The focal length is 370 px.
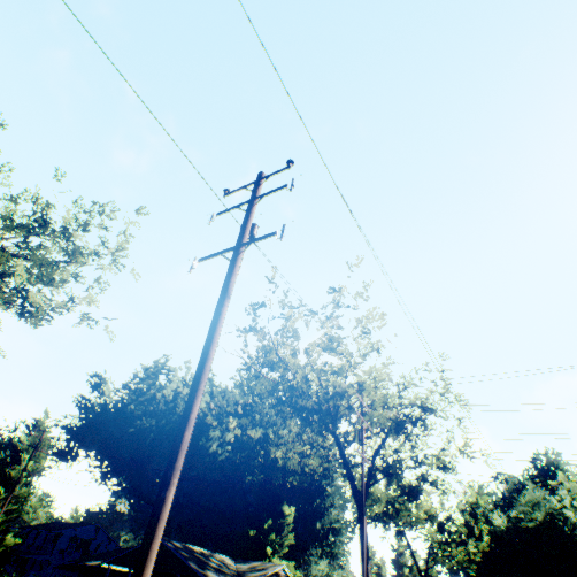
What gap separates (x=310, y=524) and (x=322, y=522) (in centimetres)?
199

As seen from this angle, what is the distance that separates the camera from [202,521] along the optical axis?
180ft

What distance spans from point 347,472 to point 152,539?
29.3m

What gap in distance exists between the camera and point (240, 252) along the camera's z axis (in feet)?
25.0

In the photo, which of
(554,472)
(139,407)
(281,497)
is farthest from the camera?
(554,472)

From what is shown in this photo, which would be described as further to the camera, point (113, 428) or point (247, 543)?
point (113, 428)

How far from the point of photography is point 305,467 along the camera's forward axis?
54.9 m

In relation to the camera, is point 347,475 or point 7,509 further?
point 7,509

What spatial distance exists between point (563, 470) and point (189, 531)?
64.4 m

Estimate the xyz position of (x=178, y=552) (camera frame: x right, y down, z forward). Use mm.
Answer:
(-8223, 19808, 25944)

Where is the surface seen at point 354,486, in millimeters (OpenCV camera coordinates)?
(5337, 16274, 29051)

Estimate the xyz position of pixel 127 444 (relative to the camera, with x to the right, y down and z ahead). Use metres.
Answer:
(-23.88, 23.21, 52.10)

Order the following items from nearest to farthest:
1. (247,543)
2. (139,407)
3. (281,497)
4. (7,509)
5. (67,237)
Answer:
1. (67,237)
2. (7,509)
3. (247,543)
4. (281,497)
5. (139,407)

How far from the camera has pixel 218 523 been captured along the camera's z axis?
5173 centimetres

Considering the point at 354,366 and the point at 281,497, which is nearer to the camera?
the point at 354,366

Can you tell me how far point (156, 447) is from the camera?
54.9m

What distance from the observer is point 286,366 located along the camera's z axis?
34141 millimetres

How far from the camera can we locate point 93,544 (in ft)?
175

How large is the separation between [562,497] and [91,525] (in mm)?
65560

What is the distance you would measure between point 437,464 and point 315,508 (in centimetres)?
3552

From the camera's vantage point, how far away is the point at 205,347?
611cm

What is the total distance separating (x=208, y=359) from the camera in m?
5.97

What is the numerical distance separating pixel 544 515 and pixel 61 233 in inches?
2343
